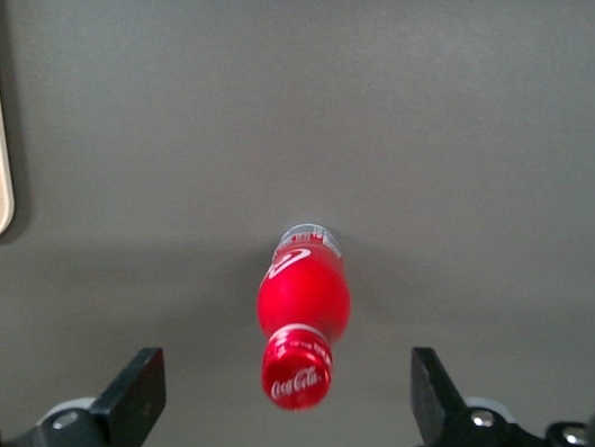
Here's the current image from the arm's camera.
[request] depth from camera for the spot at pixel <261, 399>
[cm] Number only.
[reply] 36.7
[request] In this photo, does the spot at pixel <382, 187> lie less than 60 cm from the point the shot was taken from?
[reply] yes
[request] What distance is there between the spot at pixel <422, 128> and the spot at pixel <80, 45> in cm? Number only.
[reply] 26.2
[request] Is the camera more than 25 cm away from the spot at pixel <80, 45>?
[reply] yes
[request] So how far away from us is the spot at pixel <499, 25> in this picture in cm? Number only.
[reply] 30.3
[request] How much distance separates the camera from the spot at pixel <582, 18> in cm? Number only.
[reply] 30.0
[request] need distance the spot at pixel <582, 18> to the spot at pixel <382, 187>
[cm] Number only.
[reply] 18.8
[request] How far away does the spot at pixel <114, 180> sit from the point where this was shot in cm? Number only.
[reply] 33.8
